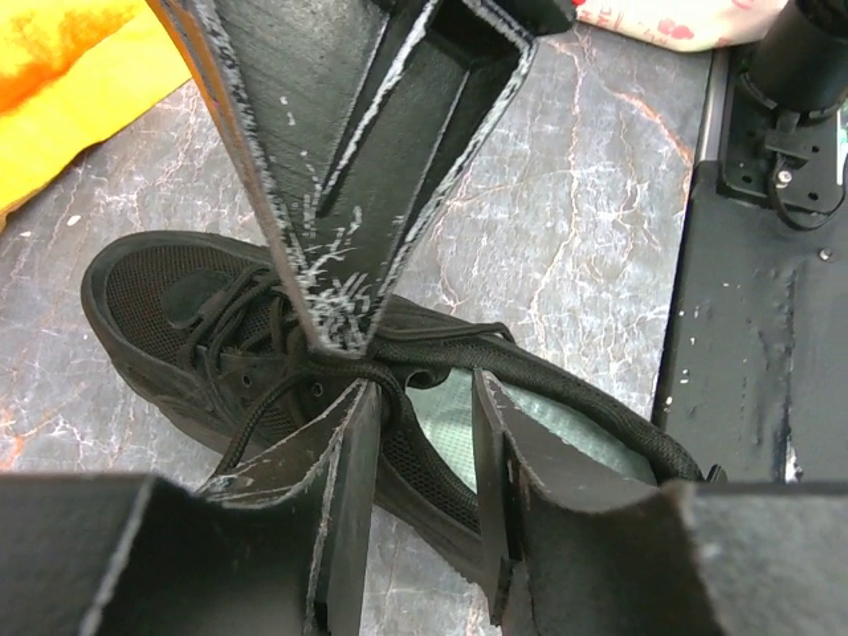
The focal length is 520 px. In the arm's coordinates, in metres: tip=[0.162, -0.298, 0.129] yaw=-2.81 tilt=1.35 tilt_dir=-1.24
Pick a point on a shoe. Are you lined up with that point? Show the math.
Shoe: at (190, 312)
Spot straight below the gripper: (429, 441)
Gap right in the image ≈ -0.094 m
Gap up in the image ≈ 0.044 m
Image right, in the arm's axes = (cos(yaw), sin(yaw)) = (cos(-2.81), sin(-2.81)) = (-0.946, -0.326)
Image up, in the arm's axes = (-sin(yaw), cos(yaw)) = (0.326, -0.946)
Move = gap right · image right + gap up · image up = -0.094 · (-0.946, -0.326) + 0.044 · (0.326, -0.946) = (0.103, -0.011) m
Goal = tip + move = (0.162, -0.298) + (0.103, -0.011) = (0.265, -0.309) m
Distance to move = √(0.103² + (-0.011)²) = 0.104 m
Lined up (within 0.02 m)? 0.104 ≥ 0.02, so no
